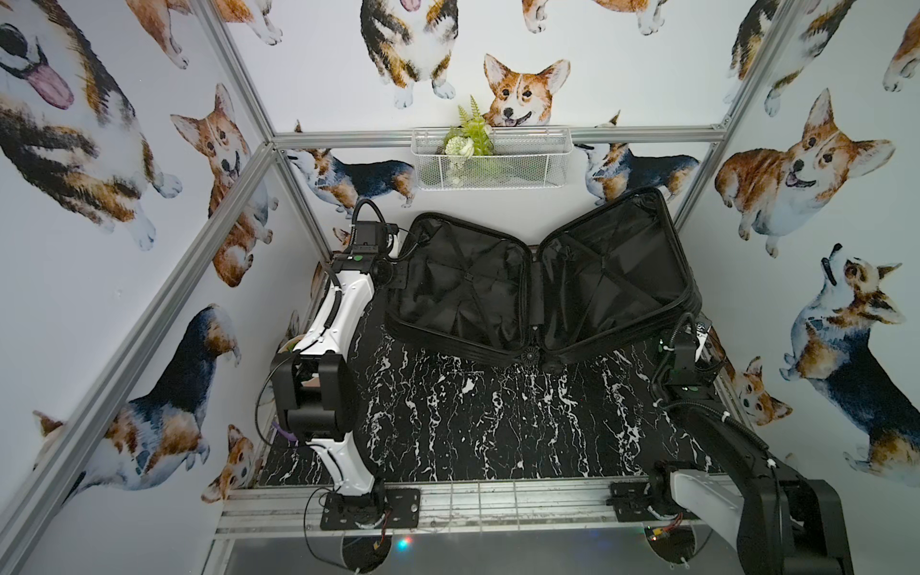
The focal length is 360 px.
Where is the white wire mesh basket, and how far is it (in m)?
(440, 165), 0.876 m
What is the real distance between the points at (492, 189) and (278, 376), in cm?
66.2
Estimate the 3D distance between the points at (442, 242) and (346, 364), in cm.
69.2
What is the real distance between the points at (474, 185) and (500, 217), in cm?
31.7
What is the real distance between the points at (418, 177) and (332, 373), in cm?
60.3
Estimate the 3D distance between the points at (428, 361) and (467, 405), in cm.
16.4
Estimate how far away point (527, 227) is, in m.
1.23
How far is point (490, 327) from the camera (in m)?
1.01
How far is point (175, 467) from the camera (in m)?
0.64
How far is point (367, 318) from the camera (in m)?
1.07
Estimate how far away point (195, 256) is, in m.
0.66
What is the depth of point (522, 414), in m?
0.88
